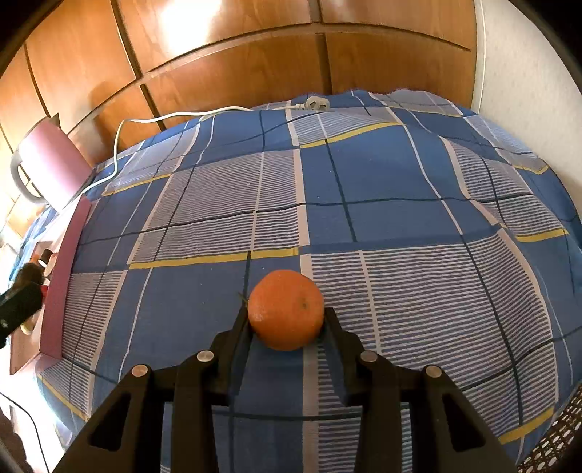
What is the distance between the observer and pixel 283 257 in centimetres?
15.8

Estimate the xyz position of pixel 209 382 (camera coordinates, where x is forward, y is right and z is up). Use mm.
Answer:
(66, -27, -45)

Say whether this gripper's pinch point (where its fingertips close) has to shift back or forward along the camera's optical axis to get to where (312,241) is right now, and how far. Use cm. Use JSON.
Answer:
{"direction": "forward", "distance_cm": 3.3}

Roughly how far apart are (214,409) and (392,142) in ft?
0.91

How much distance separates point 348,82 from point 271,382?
0.51 meters

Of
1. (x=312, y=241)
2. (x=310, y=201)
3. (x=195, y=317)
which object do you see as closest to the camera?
(x=195, y=317)

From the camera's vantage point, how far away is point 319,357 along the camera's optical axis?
111 mm

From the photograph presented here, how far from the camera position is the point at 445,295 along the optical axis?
0.12m

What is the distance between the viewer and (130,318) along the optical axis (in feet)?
0.47

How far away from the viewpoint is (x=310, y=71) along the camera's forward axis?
1.102 feet

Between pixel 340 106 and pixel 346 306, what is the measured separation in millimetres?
349

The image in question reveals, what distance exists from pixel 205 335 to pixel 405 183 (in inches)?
8.31

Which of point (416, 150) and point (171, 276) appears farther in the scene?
point (416, 150)

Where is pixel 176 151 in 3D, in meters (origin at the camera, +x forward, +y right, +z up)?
(0.315, -0.183, 0.172)

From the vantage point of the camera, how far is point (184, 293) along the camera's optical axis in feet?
0.50

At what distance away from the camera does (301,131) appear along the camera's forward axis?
252 mm

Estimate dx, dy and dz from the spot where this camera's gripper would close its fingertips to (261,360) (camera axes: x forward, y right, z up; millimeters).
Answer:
(-14, -15, -23)

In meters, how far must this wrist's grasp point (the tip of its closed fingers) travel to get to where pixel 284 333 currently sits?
0.03

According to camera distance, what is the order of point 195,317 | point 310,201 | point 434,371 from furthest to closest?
point 310,201
point 195,317
point 434,371

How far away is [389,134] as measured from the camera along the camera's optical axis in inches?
7.92

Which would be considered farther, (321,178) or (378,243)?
(321,178)

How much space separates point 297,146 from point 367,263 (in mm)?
178

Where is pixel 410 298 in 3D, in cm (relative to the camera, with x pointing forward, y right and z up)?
(12.3, 7.8, -2.8)

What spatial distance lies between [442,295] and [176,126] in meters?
0.53

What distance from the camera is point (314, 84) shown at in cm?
36.0

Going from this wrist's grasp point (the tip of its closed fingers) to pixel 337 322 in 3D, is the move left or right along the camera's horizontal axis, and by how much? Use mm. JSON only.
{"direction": "right", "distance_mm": 23}

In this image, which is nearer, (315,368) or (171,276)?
(315,368)
